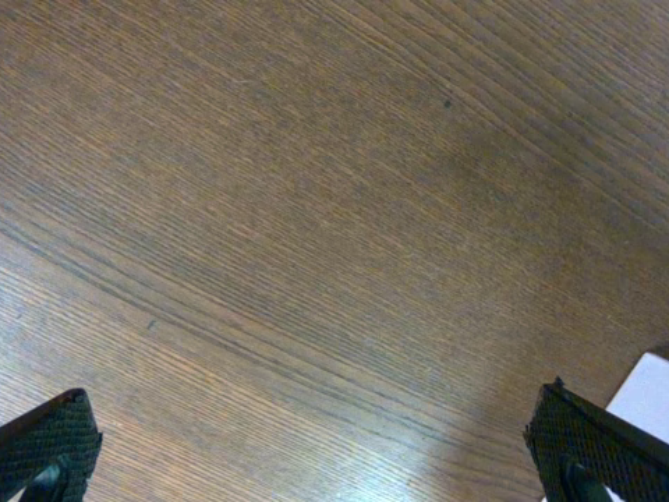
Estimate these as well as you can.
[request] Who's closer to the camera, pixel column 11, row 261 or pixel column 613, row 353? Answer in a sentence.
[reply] Looking at pixel column 11, row 261 and pixel column 613, row 353, what sits nearer the lens is pixel column 11, row 261.
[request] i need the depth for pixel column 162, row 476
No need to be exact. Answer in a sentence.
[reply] The z-distance from the camera to pixel column 162, row 476 is 9 inches.
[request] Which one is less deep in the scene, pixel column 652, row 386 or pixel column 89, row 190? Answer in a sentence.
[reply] Measured from the camera, the closer of pixel column 652, row 386 and pixel column 89, row 190 is pixel column 89, row 190.
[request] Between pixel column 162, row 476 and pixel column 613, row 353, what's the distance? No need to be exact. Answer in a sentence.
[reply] Between pixel column 162, row 476 and pixel column 613, row 353, the distance is 10 inches.
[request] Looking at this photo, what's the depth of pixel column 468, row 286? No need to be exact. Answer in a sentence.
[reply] Relative to the camera, pixel column 468, row 286 sits at a depth of 9 inches.
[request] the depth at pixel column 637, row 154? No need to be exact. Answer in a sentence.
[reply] From where the picture was taken, pixel column 637, row 154 is about 9 inches away.
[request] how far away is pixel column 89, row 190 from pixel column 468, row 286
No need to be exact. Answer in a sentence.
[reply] Pixel column 468, row 286 and pixel column 89, row 190 sit about 7 inches from each other.
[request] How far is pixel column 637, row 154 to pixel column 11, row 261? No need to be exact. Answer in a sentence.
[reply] In the real scene, pixel column 637, row 154 and pixel column 11, row 261 are separated by 12 inches, point to point.
